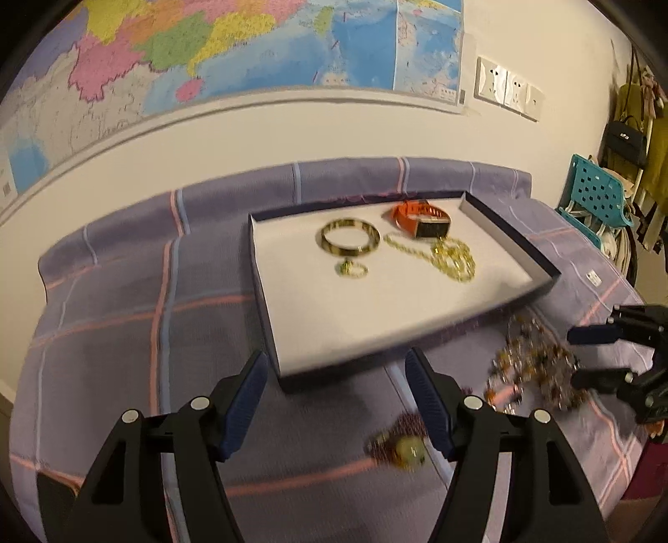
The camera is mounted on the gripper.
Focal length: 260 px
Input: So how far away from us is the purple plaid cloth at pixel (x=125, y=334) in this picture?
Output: 6.6 inches
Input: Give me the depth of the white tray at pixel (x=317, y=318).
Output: 7.7 inches
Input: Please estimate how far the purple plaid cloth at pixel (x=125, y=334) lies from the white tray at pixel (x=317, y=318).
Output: 6.9 inches
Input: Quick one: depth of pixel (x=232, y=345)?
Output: 6.9 inches
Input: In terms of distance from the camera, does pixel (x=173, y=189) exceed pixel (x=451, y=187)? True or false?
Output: False
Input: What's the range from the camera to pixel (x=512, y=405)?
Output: 5.5 inches
